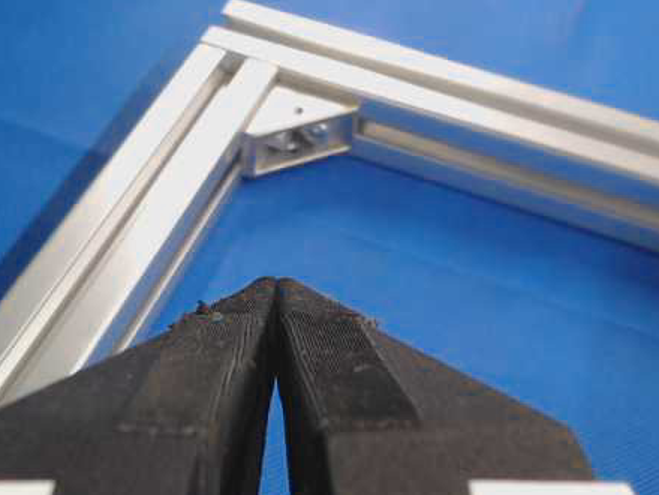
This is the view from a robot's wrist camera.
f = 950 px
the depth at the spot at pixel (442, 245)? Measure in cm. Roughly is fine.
31

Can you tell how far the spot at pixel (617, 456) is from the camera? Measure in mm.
264

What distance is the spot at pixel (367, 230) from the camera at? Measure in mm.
311

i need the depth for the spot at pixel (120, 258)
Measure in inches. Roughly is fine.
10

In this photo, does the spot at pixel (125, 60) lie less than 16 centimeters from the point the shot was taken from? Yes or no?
No

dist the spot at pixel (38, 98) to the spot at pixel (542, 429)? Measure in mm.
293

